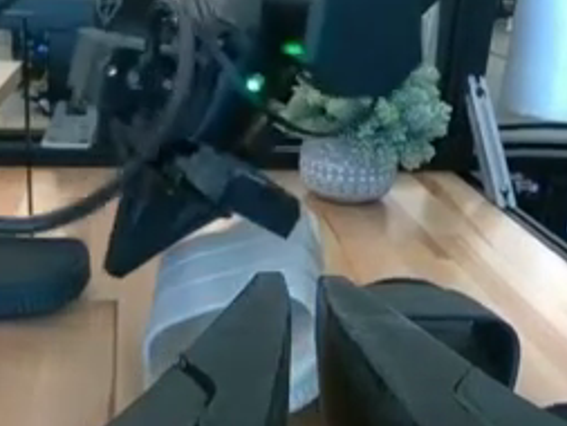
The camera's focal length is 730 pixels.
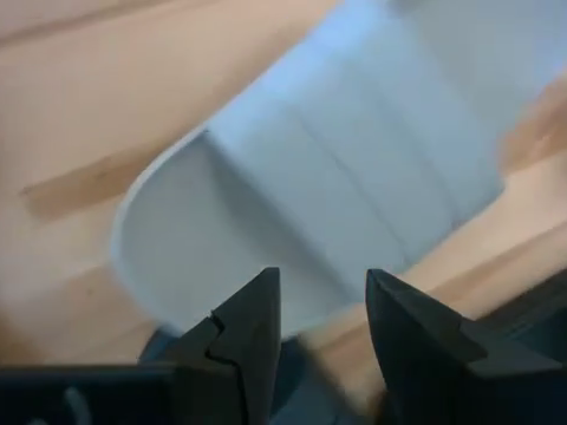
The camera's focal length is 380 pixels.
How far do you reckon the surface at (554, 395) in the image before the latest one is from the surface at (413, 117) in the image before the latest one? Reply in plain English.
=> Straight-line distance, the surface at (554, 395) in the image before the latest one to the surface at (413, 117) in the image before the latest one: 32.6 cm.
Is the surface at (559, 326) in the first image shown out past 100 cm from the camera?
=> nope
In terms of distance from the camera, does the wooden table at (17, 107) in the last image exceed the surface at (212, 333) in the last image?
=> yep
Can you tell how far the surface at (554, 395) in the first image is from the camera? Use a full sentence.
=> The range from the camera to the surface at (554, 395) in the first image is 39.2 cm.
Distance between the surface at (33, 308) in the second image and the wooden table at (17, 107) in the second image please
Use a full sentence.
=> Between the surface at (33, 308) in the second image and the wooden table at (17, 107) in the second image, the distance is 9.2 cm.
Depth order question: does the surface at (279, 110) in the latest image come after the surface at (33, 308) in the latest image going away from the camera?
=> nope
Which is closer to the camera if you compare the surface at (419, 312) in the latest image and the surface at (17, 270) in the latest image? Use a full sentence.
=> When the surface at (419, 312) in the latest image and the surface at (17, 270) in the latest image are compared by distance to the camera, the closer is the surface at (419, 312) in the latest image.
